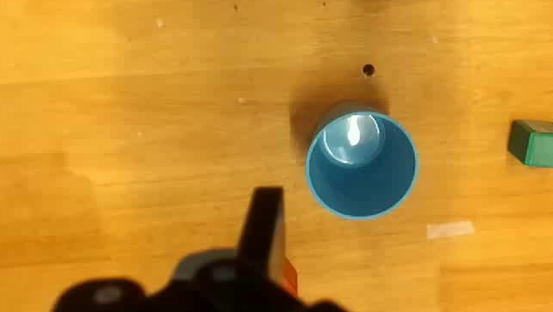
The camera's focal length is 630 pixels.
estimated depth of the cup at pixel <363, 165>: 52.3 centimetres
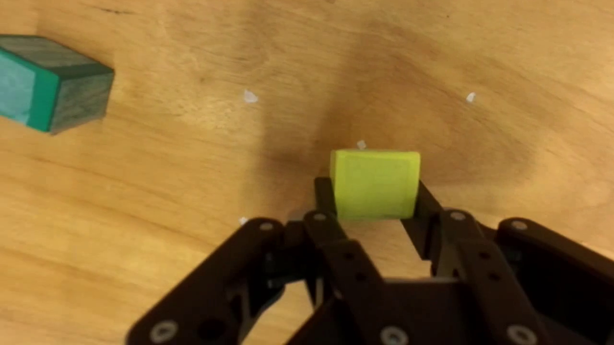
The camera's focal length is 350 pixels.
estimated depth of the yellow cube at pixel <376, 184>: 15.0 centimetres
